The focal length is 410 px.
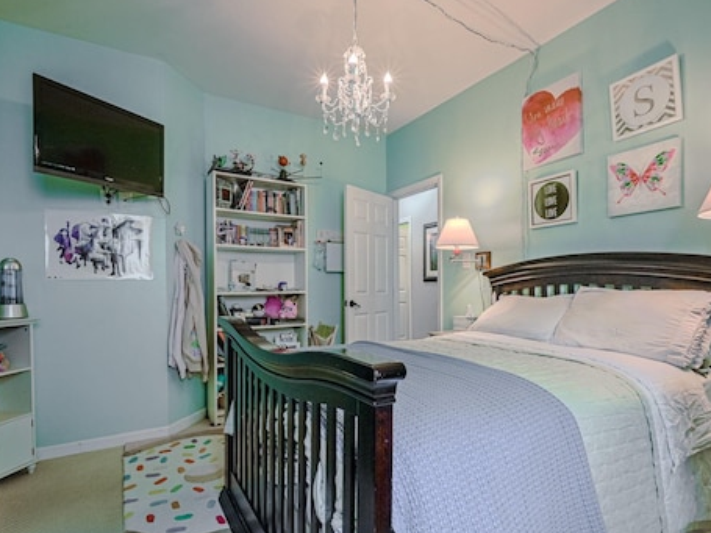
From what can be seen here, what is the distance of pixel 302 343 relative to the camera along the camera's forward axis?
13.0ft

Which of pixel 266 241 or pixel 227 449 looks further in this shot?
pixel 266 241

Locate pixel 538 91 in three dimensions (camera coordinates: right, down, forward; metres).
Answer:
(1.34, -1.26, 2.99)

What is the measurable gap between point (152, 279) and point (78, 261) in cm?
47

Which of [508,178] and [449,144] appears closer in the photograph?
[508,178]

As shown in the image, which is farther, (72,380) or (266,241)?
(266,241)

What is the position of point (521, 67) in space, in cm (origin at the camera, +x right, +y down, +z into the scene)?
(126, -150, 314)

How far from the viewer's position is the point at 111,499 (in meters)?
2.16

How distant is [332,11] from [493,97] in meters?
1.49

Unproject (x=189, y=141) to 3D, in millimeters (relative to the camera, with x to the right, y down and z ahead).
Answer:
(-1398, -1050, 3556)

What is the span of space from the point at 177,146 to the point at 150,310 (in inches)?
52.8

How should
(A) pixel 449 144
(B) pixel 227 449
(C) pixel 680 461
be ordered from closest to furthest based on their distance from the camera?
(C) pixel 680 461, (B) pixel 227 449, (A) pixel 449 144

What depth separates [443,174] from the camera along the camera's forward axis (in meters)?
3.91

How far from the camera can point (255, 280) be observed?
3.92 metres

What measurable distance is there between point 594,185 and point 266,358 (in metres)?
2.39

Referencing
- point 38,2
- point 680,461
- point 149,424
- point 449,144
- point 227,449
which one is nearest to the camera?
point 680,461

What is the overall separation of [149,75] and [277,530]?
3229 millimetres

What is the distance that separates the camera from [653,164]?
230 centimetres

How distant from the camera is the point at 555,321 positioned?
2.31 m

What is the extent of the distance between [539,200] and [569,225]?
31 centimetres

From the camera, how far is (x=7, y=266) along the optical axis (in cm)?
260

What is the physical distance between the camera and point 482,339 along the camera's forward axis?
93.4 inches

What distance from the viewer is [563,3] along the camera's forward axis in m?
2.55
